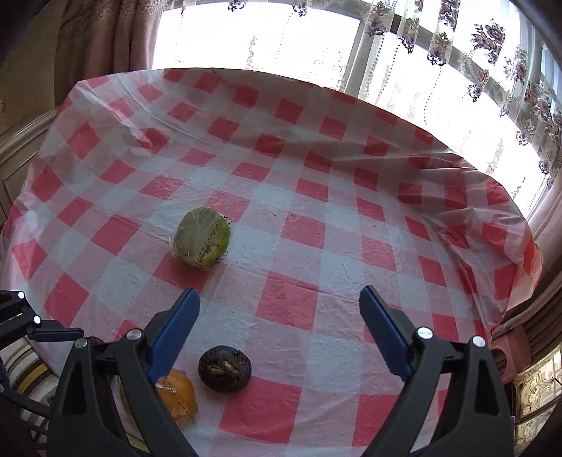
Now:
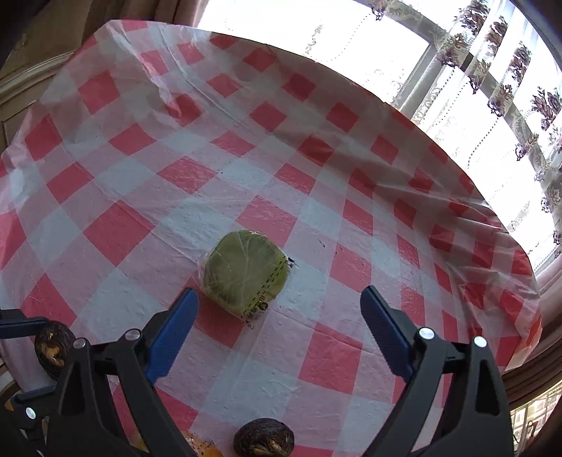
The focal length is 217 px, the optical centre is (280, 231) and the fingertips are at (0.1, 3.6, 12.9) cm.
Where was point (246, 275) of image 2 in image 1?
[198, 235]
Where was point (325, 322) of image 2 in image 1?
[277, 271]
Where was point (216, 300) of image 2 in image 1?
[181, 257]
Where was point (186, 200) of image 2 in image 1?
[162, 204]
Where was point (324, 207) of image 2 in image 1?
[277, 188]
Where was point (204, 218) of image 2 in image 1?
[175, 213]
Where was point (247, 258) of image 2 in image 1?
[198, 225]
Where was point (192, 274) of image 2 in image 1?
[169, 249]
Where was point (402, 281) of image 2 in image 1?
[362, 233]
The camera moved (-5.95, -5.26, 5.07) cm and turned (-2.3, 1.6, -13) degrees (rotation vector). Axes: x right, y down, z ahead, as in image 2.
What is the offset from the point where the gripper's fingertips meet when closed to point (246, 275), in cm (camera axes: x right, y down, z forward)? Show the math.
Match in image 1: (198, 235)
Lens distortion: small
Without the rotation = (198, 235) rotated by (2.3, -1.6, 13) degrees = (193, 207)
Shift in y = 207 − 275 = -68 px
Pixels from centre = 207 − 231 = -24 px
Depth = (focal length × move down − pixels from centre × move ahead) / shift = (217 × (-5.26) − (-24) × 5.07) / (-68) = (-1141.42 − (-121.68)) / (-68) = -1019.74 / (-68) = 15.0 cm
Right of the camera ≈ -2.4 cm
Down from the camera ≈ 3.2 cm
Offset = (right, down, depth) − fingertips = (-2.4, 3.2, 15.0) − (0.1, 3.6, 12.9) = (-2.5, -0.4, 2.1) cm
Would closing now pinch that exact spot? no
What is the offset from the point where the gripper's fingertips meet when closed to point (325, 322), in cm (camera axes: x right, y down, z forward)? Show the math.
Match in image 1: (277, 271)
Lens distortion: too large to triangulate
Estimated depth ≈ 18.4 cm
Right of the camera ≈ 4.2 cm
Down from the camera ≈ 8.4 cm
Offset = (right, down, depth) − fingertips = (4.2, 8.4, 18.4) − (0.1, 3.6, 12.9) = (4.1, 4.8, 5.5) cm
Would closing now pinch that exact spot? no
